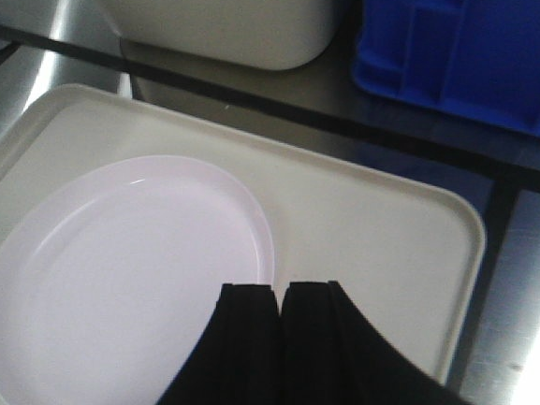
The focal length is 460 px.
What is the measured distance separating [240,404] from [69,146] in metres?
0.360

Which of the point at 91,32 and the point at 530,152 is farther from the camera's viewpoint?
the point at 91,32

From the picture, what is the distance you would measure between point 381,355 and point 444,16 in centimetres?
25.7

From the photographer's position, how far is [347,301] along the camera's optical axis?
0.104m

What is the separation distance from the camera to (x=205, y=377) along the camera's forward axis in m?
0.081

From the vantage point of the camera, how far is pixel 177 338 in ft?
0.921

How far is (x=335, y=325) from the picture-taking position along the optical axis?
97mm

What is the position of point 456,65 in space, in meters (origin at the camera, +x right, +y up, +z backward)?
(0.123, 0.091, -0.305)

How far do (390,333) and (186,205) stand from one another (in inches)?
6.29

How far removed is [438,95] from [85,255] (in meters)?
0.272

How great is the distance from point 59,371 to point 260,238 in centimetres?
14.3

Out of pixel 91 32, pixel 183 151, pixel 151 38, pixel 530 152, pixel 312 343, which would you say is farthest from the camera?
pixel 91 32

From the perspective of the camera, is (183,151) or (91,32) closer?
(183,151)

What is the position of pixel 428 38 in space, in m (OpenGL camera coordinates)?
(0.102, 0.106, -0.298)

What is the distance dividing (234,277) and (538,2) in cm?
23.4

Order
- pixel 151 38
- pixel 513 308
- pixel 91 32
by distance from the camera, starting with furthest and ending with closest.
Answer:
pixel 91 32
pixel 151 38
pixel 513 308

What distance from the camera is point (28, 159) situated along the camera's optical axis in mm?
388

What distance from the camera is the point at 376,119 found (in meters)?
0.347

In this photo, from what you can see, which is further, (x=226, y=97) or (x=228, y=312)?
(x=226, y=97)

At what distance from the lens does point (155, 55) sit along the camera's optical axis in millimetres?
430

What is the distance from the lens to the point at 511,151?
0.314 metres

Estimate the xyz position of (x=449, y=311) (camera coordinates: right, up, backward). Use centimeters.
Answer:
(10.3, -6.3, -26.6)

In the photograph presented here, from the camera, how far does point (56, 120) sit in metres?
0.406
